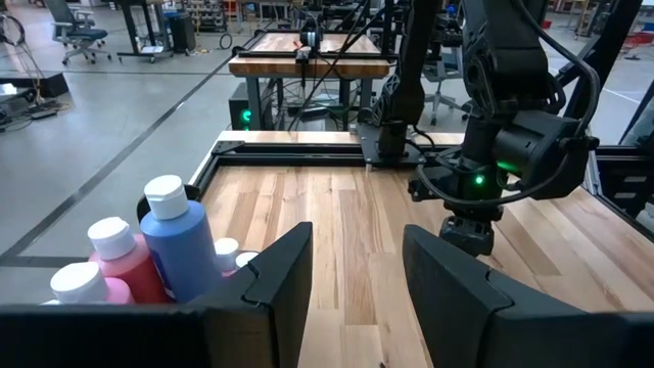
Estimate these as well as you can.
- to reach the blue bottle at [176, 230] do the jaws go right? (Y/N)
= N
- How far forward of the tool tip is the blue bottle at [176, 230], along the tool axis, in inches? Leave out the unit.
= 5.0
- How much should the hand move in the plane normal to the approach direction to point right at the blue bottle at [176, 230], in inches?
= 5.0 to the left and 2.4 down
